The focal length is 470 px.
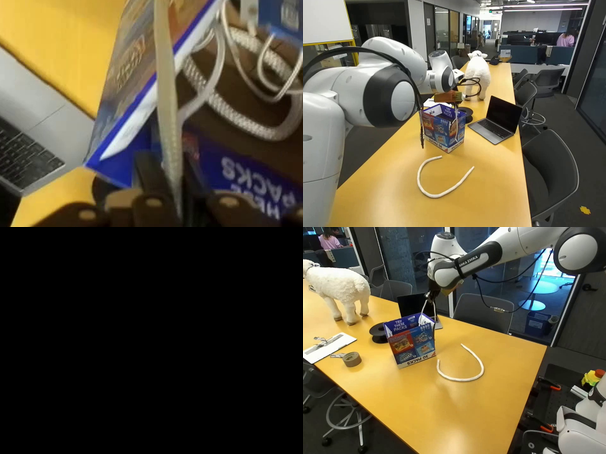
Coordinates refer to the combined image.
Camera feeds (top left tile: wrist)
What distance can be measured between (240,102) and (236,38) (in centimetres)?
6.3

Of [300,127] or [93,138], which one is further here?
[300,127]

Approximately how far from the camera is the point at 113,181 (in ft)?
1.064

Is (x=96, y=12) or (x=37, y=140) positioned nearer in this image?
(x=96, y=12)

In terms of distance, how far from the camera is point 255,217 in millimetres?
127

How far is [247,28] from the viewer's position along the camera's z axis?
0.485m

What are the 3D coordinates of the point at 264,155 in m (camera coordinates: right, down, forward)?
(0.098, 0.038, 0.441)

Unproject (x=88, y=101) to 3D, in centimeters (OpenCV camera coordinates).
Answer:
(-7.9, -1.5, 57.8)

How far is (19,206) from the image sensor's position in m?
0.730

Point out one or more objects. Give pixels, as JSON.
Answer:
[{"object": "white rope", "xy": [165, 45]}]

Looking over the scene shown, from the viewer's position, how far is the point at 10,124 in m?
0.602

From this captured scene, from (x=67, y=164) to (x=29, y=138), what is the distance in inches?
2.74

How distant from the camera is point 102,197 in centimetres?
65.0

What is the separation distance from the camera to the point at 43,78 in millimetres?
555

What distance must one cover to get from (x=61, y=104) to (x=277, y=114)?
9.78 inches

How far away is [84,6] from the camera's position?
0.491 meters

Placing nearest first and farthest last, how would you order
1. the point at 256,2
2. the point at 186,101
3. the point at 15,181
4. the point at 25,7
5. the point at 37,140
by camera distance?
1. the point at 256,2
2. the point at 186,101
3. the point at 25,7
4. the point at 37,140
5. the point at 15,181

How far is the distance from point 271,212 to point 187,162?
0.817 feet
